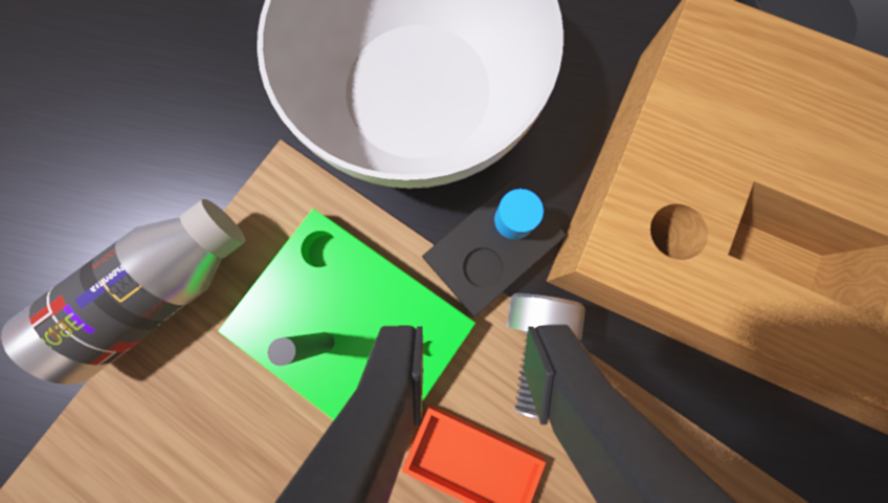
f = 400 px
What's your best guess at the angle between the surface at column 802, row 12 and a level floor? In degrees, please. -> 0 degrees
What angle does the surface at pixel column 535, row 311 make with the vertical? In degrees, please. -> 62 degrees
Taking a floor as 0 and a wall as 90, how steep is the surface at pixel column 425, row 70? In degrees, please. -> 0 degrees
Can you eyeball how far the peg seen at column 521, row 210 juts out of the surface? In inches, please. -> 0.8 inches
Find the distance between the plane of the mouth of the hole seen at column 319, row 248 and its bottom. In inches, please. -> 0.5 inches
